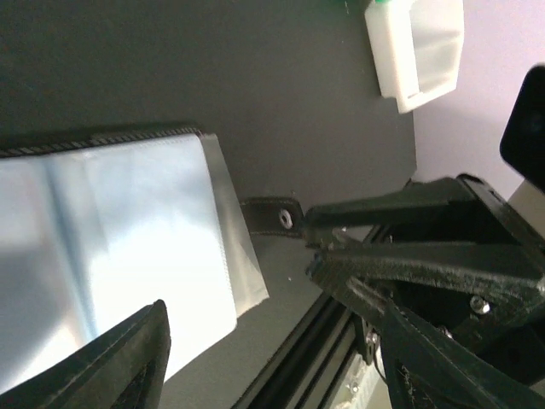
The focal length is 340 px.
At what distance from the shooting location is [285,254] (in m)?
0.23

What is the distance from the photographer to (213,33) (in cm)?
17.0

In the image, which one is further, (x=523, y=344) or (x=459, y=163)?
(x=459, y=163)

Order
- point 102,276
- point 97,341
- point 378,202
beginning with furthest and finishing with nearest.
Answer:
1. point 378,202
2. point 102,276
3. point 97,341

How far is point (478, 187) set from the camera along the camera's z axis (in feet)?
0.53

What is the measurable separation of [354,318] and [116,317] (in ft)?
0.86

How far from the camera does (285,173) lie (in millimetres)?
227

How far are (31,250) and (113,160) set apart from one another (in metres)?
0.04

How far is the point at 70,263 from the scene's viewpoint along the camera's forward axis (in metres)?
0.10

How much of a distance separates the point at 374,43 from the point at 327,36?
0.11m

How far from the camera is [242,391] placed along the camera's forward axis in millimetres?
191

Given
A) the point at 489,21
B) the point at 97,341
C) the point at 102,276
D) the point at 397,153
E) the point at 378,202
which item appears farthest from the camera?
the point at 489,21

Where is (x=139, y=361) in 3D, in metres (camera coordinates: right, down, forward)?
(-0.030, 0.036, 0.076)

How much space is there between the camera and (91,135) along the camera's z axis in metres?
0.12

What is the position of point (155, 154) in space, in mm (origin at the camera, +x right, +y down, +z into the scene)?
(-45, -19, 130)

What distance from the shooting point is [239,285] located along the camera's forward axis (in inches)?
6.76

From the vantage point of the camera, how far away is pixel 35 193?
97 millimetres

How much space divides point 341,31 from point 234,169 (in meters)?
0.20

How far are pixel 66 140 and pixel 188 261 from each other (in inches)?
2.56

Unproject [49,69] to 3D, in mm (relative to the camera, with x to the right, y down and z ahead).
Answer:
(-73, -44, 109)

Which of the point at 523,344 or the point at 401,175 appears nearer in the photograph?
the point at 523,344

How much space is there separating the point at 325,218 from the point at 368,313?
1.69 inches

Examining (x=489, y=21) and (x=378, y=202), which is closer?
(x=378, y=202)
